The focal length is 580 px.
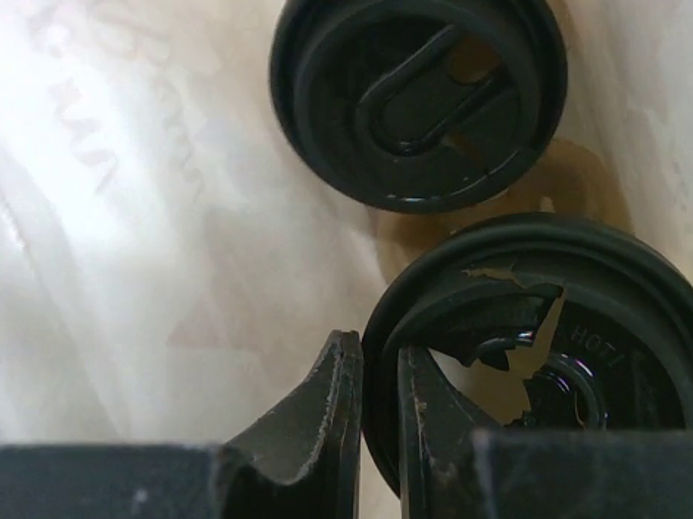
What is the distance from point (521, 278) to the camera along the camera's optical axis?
12.1 cm

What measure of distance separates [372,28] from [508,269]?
0.073 metres

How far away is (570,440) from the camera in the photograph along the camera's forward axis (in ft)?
0.110

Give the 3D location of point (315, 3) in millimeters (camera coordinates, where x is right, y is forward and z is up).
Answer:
(-8, 153, 67)

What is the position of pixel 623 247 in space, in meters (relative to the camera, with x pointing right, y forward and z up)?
(0.061, 0.122, 0.003)

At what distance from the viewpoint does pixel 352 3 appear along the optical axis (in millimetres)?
145

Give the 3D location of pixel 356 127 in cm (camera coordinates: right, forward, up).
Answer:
(0.3, 17.1, 3.9)

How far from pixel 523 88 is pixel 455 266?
57 mm

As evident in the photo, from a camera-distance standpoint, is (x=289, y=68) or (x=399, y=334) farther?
(x=289, y=68)

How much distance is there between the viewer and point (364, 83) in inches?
6.38

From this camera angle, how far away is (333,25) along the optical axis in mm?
147

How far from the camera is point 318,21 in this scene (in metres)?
0.153

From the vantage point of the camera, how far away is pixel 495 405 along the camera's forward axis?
0.428 ft

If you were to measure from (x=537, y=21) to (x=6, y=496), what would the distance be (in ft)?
0.514

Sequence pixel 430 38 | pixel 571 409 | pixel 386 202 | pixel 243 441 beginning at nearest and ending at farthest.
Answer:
pixel 243 441
pixel 571 409
pixel 430 38
pixel 386 202

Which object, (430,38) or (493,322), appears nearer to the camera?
(493,322)

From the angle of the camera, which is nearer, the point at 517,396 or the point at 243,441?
the point at 243,441

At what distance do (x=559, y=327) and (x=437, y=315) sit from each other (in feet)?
0.087

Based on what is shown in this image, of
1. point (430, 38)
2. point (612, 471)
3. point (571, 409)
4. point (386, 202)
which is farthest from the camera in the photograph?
point (386, 202)

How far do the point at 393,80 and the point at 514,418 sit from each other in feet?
0.307

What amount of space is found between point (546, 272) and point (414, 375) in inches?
1.45

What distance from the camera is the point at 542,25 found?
0.496ft

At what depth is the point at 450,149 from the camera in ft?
0.569
